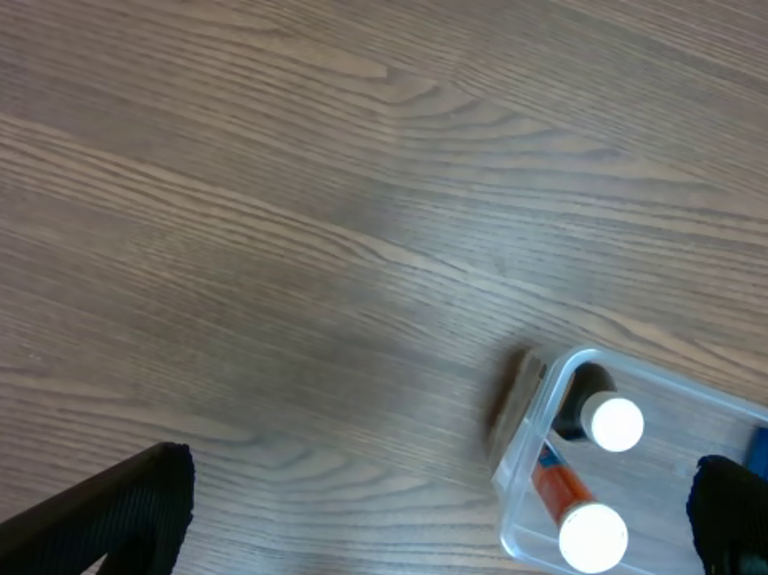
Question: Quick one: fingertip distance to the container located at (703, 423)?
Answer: roughly 38.3 centimeters

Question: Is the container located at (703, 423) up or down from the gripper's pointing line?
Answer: down

